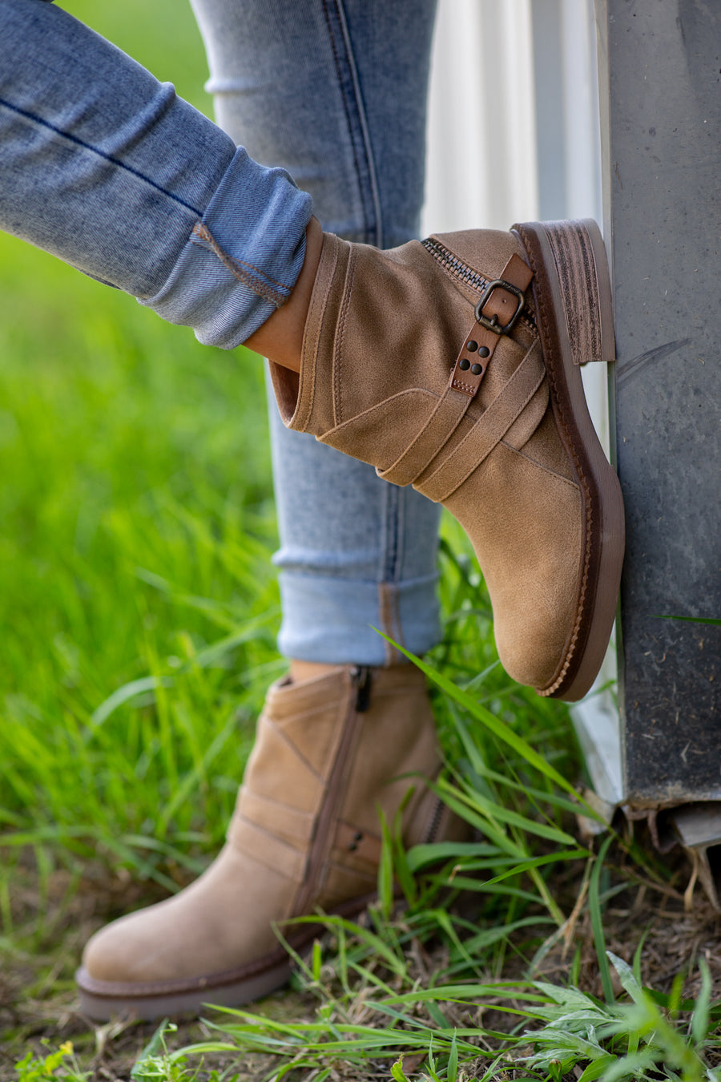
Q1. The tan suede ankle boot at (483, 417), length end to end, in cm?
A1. close to 24.2 cm

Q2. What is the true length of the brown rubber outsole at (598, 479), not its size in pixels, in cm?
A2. Around 24.5 cm, longest side.

